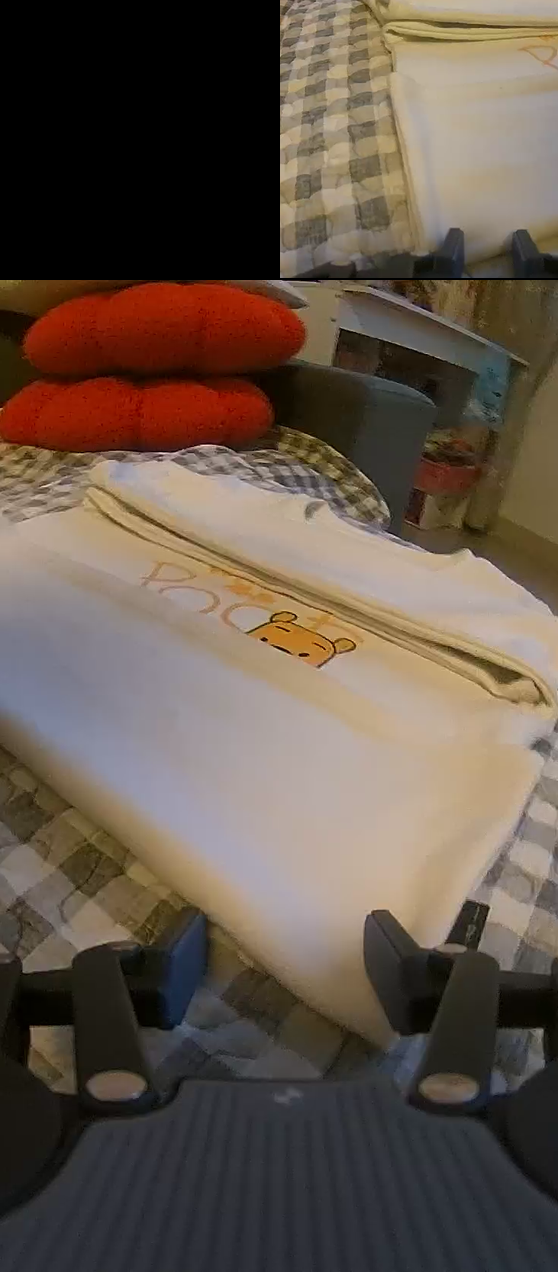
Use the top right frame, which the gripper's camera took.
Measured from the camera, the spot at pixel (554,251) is 166 mm away.
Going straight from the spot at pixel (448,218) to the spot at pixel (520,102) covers 107 mm.
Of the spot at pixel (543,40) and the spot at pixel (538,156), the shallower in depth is the spot at pixel (538,156).
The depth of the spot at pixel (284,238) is 183 mm.
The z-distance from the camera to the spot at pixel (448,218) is 177 mm.
